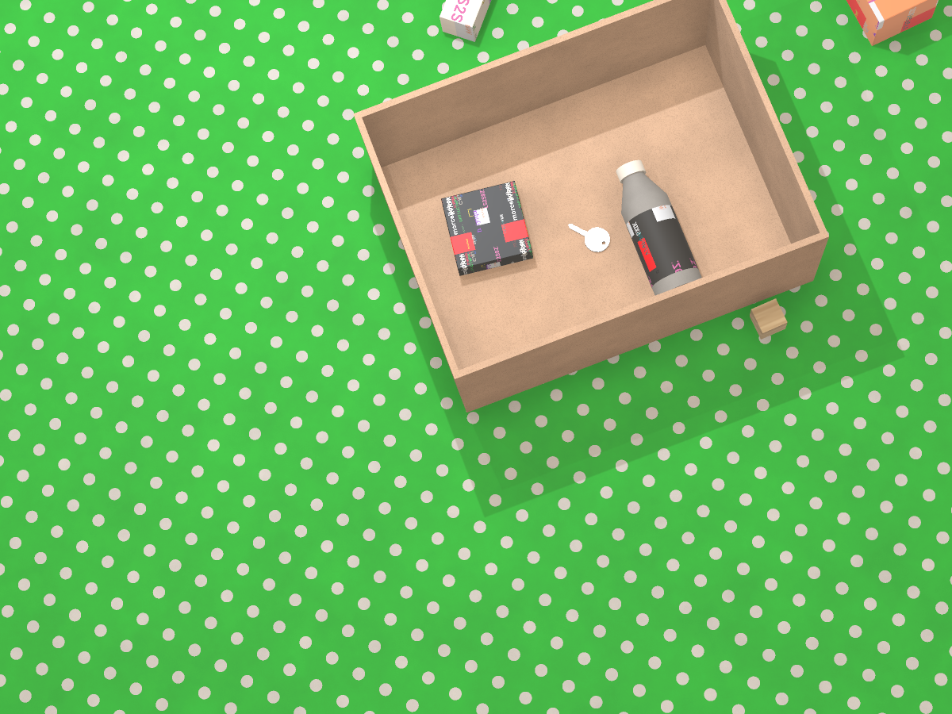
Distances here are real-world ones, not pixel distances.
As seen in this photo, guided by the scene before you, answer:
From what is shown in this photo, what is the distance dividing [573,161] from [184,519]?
1.890 ft

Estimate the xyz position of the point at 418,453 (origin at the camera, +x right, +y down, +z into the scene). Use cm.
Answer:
(-6.2, 10.3, 219.6)

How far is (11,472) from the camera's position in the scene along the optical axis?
7.287 feet

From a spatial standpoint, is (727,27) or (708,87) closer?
(727,27)

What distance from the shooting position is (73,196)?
7.504 feet

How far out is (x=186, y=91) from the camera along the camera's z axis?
2306 millimetres

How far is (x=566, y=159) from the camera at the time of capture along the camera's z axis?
225.5 centimetres

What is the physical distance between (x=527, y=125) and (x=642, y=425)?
360mm

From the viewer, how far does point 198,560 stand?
218.6cm

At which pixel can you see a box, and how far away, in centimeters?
[487,228], 221.5 centimeters

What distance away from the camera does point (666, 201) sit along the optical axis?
2191 mm

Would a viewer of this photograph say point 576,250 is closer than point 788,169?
No

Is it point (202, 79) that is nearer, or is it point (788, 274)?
point (788, 274)

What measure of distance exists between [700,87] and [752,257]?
0.20 meters

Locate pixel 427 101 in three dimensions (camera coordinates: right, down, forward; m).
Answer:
(-0.051, -0.265, 2.131)

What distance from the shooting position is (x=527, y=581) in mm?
2157

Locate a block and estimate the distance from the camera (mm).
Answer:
(768, 319), 2173 mm

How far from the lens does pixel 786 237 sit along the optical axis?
2.22 metres

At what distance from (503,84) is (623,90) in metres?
0.17
